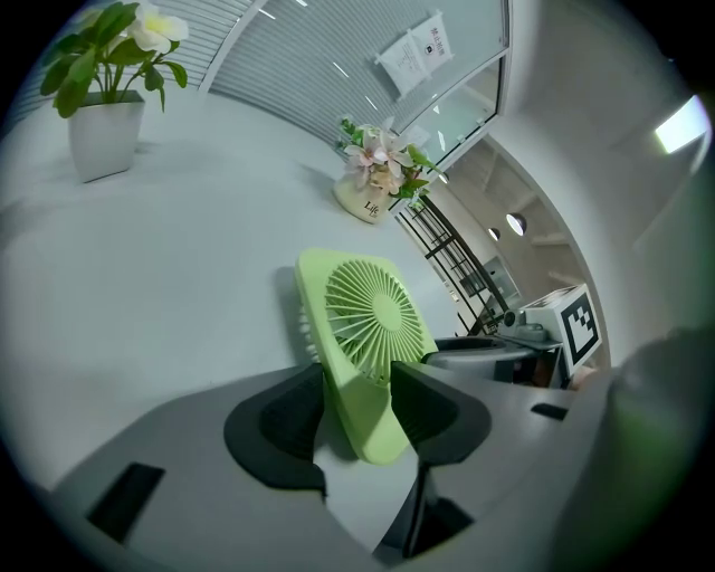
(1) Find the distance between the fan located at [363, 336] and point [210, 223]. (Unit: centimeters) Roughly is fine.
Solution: 15 cm
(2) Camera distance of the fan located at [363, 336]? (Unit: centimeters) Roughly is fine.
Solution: 10 cm
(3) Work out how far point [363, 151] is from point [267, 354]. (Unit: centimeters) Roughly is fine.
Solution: 30 cm
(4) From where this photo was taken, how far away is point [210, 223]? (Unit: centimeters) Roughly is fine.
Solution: 11 cm
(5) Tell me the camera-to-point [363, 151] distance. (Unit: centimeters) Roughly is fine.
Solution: 23 cm
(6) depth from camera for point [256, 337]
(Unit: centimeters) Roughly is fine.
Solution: 10 cm
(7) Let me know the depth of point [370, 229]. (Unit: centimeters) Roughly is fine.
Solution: 35 cm
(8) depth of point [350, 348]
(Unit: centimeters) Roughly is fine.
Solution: 9 cm
